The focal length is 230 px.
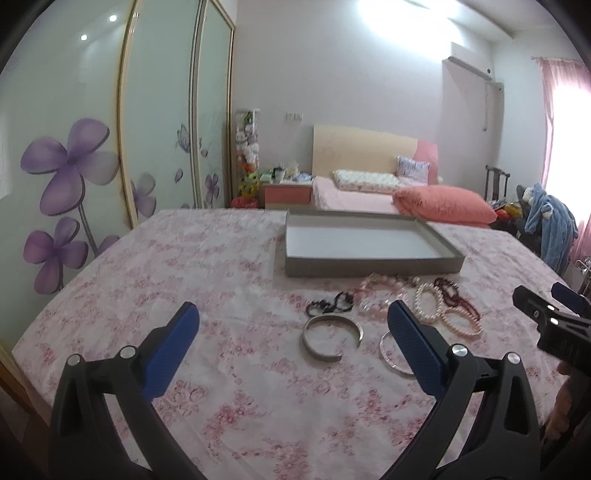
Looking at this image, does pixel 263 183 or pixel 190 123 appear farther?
pixel 263 183

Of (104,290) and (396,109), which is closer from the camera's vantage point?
(104,290)

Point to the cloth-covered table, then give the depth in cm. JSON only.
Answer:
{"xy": [185, 281], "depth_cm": 30.5}

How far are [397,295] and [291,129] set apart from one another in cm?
224.0

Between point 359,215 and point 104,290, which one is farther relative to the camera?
point 359,215

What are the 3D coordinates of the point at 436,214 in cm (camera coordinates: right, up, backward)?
(87.4, 16.4, -119.8)

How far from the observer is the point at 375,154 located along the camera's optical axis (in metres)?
2.182

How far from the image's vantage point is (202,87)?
1340mm

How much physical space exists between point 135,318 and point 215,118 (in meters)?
1.986

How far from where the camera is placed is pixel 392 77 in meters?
1.838

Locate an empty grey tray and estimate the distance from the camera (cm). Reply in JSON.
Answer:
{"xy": [369, 265], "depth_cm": 32.1}

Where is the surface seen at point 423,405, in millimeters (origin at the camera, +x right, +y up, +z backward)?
(119, -153, -143)

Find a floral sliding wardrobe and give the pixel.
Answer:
[92, 148]

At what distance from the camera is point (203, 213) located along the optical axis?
55.9 cm

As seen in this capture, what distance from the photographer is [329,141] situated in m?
2.151

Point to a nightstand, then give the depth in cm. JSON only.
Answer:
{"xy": [288, 192], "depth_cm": 210.3}

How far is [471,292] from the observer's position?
28.6 centimetres

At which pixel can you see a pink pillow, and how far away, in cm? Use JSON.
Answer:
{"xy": [443, 207], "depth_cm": 118.7}

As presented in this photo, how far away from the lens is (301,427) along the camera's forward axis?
138 millimetres

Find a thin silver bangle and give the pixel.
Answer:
[393,356]

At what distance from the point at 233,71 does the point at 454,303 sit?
2623mm

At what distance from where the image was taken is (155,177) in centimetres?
103.7

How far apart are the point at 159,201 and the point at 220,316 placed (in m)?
1.127
